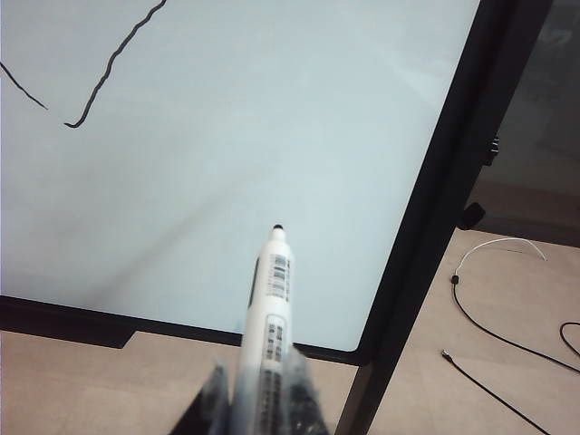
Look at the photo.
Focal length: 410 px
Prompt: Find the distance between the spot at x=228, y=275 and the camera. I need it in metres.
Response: 0.352m

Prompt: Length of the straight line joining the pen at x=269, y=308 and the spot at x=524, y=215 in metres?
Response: 2.407m

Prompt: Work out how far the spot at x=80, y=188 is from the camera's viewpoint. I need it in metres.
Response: 0.324m

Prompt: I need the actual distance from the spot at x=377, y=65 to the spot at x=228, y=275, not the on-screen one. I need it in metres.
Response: 0.203m

